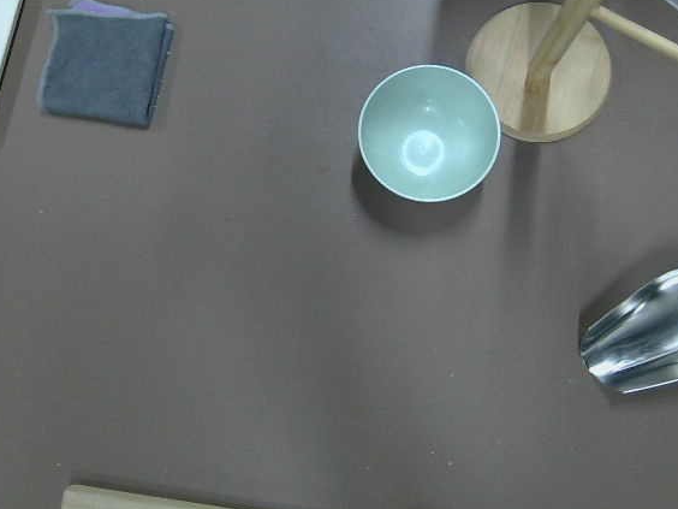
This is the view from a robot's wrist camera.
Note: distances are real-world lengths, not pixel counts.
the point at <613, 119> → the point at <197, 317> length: 47 centimetres.
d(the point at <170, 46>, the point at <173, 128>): 9 centimetres.
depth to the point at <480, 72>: 57 centimetres.
